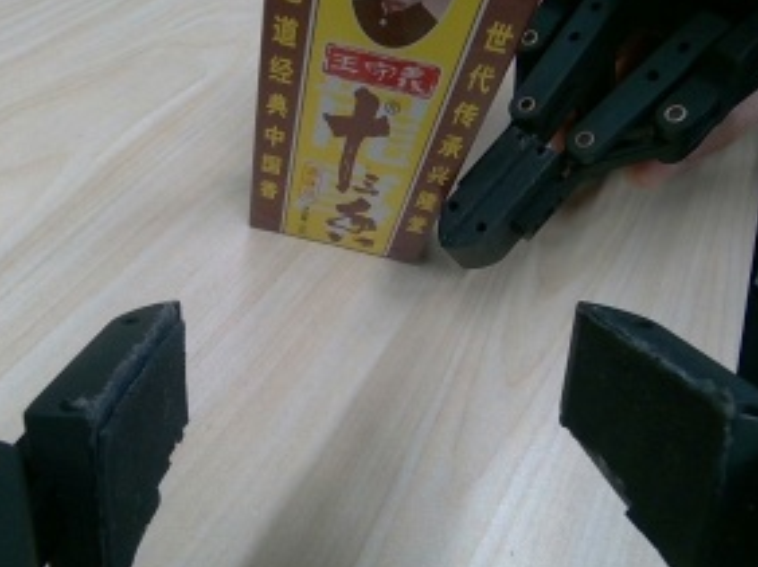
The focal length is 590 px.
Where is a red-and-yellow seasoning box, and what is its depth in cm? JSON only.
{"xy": [385, 52], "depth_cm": 14.5}
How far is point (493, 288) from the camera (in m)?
0.202
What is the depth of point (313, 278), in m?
0.192
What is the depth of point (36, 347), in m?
0.163
